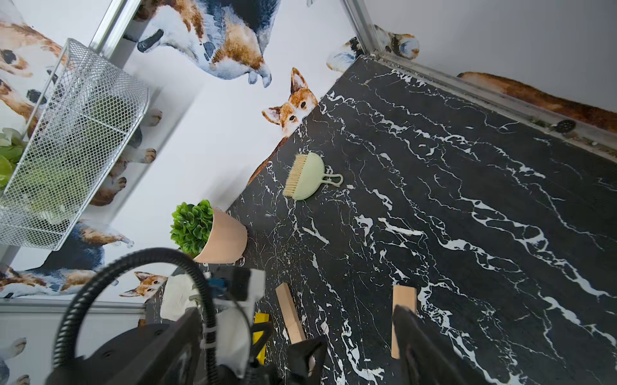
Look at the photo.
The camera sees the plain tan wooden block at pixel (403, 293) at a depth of 314 mm.
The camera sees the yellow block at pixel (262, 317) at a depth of 462 mm.
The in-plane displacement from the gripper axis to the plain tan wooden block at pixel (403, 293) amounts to 150 mm right and 172 mm down.
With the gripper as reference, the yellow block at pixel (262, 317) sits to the left.
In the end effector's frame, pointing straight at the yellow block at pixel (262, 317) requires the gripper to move down.
